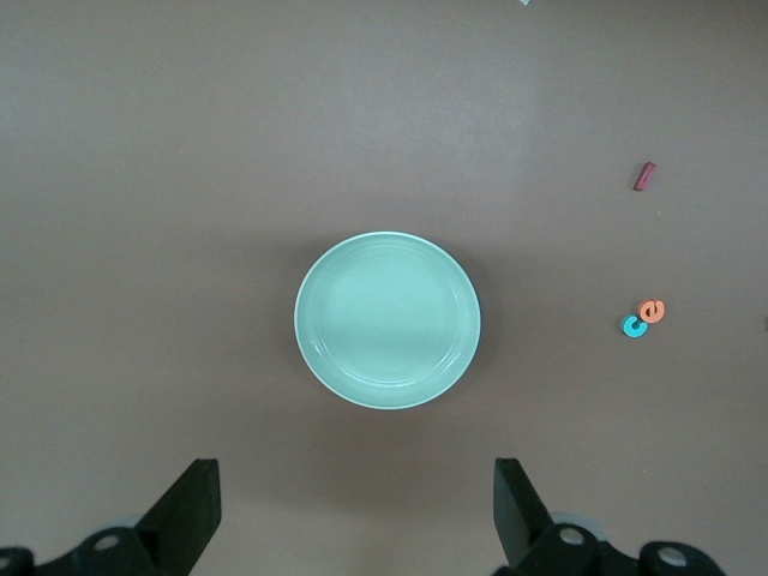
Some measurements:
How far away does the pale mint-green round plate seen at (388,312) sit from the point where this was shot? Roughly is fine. Roughly 51 centimeters.
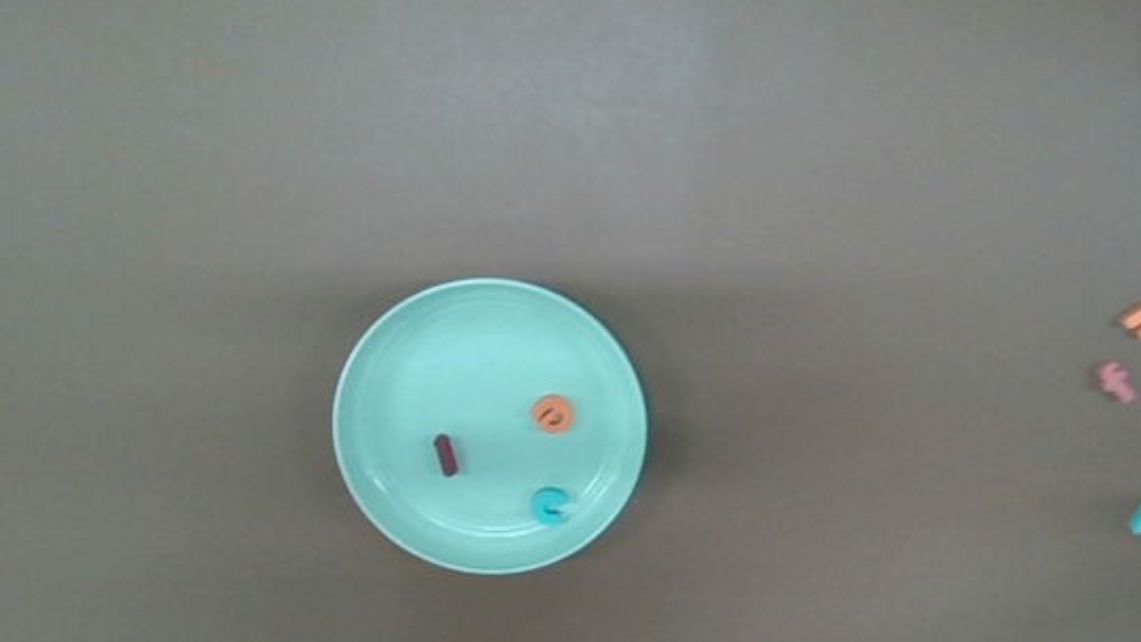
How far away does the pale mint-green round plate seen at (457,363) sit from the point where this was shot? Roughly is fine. Roughly 53 centimeters.
